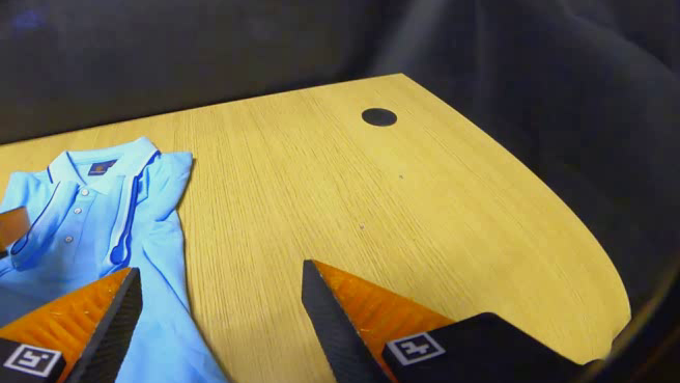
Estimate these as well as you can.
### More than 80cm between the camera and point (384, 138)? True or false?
false

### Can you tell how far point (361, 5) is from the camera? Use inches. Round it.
20

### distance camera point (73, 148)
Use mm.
384

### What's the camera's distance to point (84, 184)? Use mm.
324

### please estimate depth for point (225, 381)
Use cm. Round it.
20

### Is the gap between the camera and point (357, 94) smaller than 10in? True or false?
false

